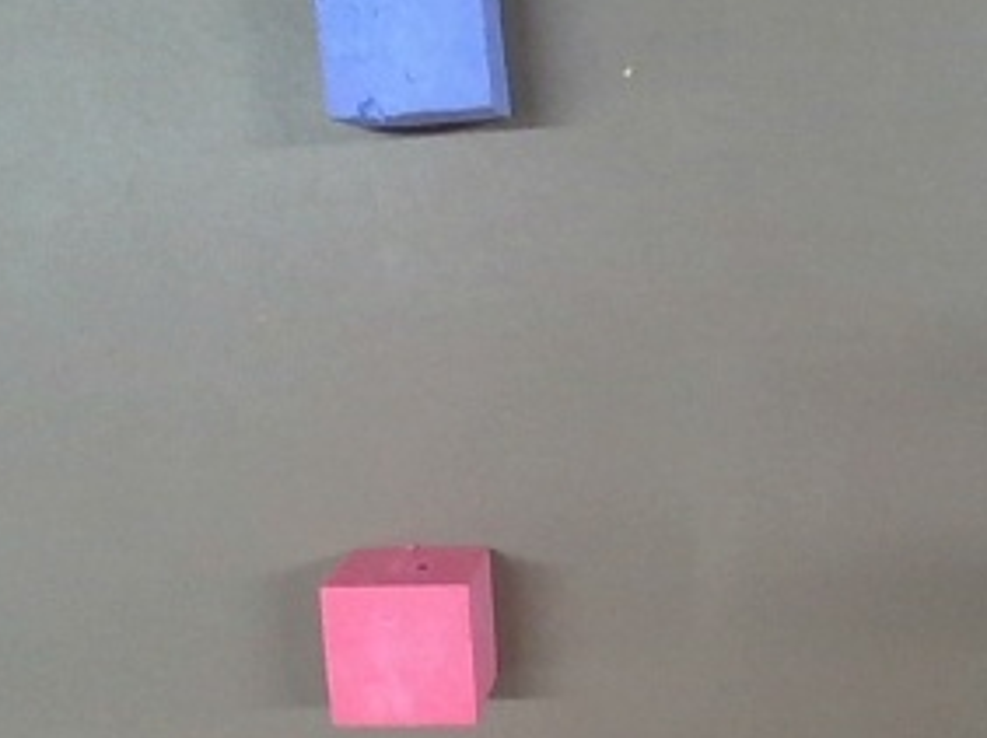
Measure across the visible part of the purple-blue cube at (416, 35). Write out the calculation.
Actual span ≈ 6.4 cm
Edges: (323, 45), (497, 27)
Span in the image = sqrt((497 - 323)^2 + (45 - 27)^2) = 175 px
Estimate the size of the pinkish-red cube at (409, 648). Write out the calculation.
Actual span ≈ 7.5 cm
Edges: (409, 547), (409, 725)
Span in the image = 725 - 547 = 178 px
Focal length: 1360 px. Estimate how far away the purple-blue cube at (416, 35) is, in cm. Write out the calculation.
Distance = focal length * actual span / span in the image = 1360 * 6.4 / 175 = 49.7 cm
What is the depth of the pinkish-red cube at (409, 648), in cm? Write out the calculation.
Distance = focal length * actual span / span in the image = 1360 * 7.5 / 178 = 57.3 cm
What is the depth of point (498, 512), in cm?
58.7
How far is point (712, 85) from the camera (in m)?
0.544
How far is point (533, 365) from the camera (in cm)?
57.2
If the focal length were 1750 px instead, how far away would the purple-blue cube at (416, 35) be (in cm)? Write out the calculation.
Distance = focal length * actual span / span in the image = 1750 * 6.4 / 175 = 64.0 cm
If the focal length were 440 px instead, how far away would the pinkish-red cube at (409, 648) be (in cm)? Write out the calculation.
Distance = focal length * actual span / span in the image = 440 * 7.5 / 178 = 18.5 cm
